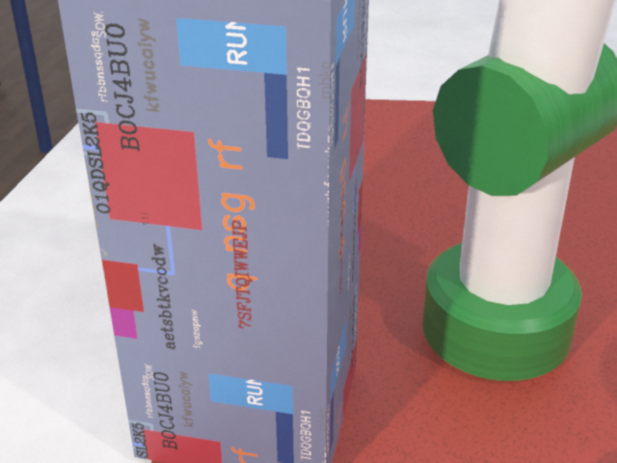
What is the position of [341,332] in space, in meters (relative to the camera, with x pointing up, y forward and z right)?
(-0.038, 0.340, 0.013)

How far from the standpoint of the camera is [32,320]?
436mm

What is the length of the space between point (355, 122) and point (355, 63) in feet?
0.08

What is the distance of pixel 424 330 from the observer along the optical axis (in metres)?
0.41

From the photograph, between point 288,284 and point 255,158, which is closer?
point 255,158

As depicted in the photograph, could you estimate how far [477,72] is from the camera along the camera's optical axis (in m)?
0.33

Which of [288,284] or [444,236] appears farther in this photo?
[444,236]

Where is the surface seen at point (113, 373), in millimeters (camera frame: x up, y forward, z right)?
(-64, 406, -88)

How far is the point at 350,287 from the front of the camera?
0.35 m

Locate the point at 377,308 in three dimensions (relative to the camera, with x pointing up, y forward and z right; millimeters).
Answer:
(-37, 439, 34)

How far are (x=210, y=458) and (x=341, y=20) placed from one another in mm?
183

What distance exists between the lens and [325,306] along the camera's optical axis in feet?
0.97

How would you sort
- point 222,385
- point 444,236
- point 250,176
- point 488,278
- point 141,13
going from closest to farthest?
point 141,13 < point 250,176 < point 222,385 < point 488,278 < point 444,236

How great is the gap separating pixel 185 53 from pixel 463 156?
13.8cm

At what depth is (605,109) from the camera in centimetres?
34.5

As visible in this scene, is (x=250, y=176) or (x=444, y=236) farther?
(x=444, y=236)

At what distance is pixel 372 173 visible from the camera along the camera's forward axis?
54.4 cm

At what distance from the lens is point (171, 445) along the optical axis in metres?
0.35

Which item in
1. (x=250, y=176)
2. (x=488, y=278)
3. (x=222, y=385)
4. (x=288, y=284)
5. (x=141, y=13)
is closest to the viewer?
(x=141, y=13)

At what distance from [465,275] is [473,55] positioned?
0.34 meters

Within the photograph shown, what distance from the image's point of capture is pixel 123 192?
0.939ft

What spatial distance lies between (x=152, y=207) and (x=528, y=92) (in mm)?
138

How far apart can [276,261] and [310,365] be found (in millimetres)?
44
